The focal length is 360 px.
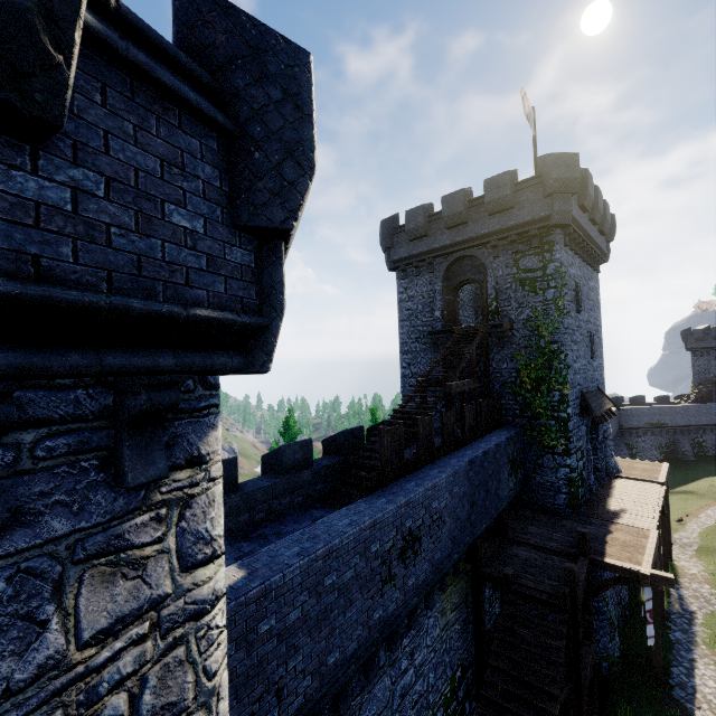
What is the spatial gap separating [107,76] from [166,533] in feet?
11.2

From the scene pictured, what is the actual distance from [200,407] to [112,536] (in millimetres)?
1181

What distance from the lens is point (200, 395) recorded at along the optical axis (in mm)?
3420

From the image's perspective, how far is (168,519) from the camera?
3080 millimetres

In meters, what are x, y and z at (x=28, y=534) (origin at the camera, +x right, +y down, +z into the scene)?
(-2.09, 1.12, 2.27)

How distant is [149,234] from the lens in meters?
2.54

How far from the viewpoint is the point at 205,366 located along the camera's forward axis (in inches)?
118

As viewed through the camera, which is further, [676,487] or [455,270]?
[676,487]

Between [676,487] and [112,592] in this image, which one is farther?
[676,487]

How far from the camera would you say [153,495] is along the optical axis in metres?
2.98

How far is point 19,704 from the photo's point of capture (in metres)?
2.19

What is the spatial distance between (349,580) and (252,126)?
792cm

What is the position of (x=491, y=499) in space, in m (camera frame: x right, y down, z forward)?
(5.34, 5.65, 14.30)

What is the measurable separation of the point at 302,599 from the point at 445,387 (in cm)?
1051

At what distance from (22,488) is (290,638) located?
18.5 feet

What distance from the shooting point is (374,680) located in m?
8.69

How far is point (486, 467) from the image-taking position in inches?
550

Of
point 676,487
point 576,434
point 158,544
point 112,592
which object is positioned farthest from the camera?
point 676,487

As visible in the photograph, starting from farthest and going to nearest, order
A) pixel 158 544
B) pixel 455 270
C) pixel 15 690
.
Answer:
pixel 455 270, pixel 158 544, pixel 15 690

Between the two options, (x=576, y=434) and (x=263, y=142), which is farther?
(x=576, y=434)

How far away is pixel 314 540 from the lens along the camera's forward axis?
7.15 metres

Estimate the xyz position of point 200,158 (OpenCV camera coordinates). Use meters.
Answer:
(-1.30, -1.65, 2.96)

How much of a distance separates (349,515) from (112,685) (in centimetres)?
605
